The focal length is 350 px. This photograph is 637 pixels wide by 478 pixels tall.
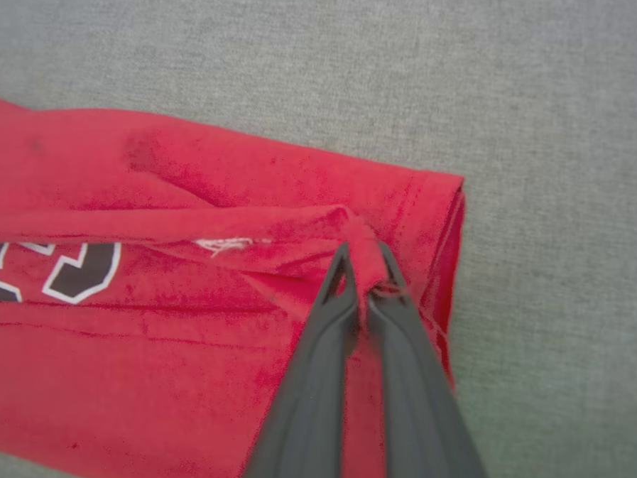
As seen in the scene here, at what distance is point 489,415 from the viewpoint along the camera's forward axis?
4.55 inches

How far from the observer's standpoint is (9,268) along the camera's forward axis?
16.7 centimetres

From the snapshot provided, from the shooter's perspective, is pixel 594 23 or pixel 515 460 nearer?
pixel 515 460

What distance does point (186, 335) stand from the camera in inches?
5.63

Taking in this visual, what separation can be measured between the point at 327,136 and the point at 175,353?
106 millimetres

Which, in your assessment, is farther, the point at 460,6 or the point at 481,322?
the point at 460,6

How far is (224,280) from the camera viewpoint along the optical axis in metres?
0.142

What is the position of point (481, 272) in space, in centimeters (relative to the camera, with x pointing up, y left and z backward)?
(-1.3, -6.1, -12.5)

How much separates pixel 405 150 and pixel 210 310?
0.334 feet

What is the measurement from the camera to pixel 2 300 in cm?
16.5

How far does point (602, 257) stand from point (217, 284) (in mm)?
148

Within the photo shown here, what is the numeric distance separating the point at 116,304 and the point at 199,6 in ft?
0.504

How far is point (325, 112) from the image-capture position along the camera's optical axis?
0.499 ft

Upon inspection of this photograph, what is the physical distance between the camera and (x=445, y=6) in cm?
15.7

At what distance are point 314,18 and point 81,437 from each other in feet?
0.684

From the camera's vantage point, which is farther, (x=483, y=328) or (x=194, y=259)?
(x=194, y=259)

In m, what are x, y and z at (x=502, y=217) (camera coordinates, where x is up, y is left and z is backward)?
(0.008, -0.071, -0.127)

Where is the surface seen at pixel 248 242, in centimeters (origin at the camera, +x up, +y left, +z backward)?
(-0.1, 2.6, -13.3)

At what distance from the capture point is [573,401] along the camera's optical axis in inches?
4.35

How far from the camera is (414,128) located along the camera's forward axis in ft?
0.468

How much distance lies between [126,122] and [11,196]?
6.5cm
